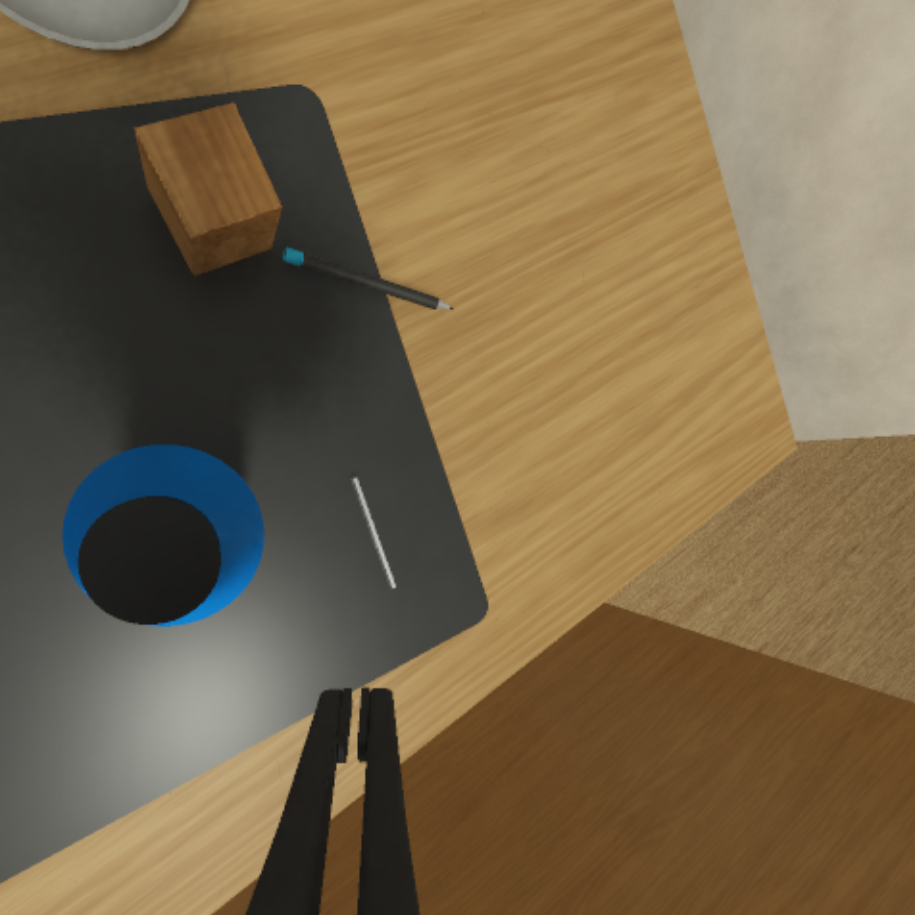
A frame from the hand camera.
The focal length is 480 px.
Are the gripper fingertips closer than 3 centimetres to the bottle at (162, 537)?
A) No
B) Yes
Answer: A)
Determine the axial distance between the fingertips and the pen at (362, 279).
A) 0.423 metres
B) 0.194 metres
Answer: B)
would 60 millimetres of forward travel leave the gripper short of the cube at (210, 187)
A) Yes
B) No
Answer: A)
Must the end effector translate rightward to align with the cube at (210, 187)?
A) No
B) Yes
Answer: A)
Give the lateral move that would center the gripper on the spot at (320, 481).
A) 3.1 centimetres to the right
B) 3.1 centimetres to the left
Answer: B)
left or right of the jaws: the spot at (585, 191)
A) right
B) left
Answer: A)
